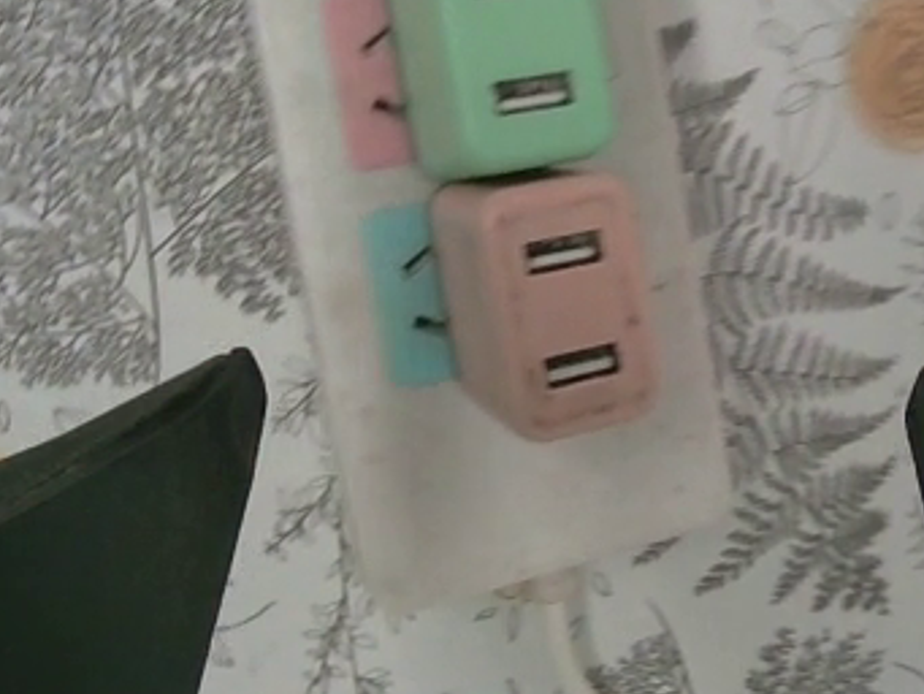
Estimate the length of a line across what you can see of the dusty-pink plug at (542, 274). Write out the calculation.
Physical span ≈ 4.0 cm
Edge pixels: (529, 180), (566, 435)
Apparent span = √((566 − 529)² + (435 − 180)²) = 258 px
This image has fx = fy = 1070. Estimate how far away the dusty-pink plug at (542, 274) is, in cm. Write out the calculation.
Depth = focal length × physical span ÷ apparent span = 1070 × 4.0 ÷ 258 = 16.6 cm
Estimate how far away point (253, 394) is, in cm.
14.8
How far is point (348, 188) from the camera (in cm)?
19.9
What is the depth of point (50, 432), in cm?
21.2
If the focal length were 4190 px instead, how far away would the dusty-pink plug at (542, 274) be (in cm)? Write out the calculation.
Depth = focal length × physical span ÷ apparent span = 4190 × 4.0 ÷ 258 = 65.0 cm
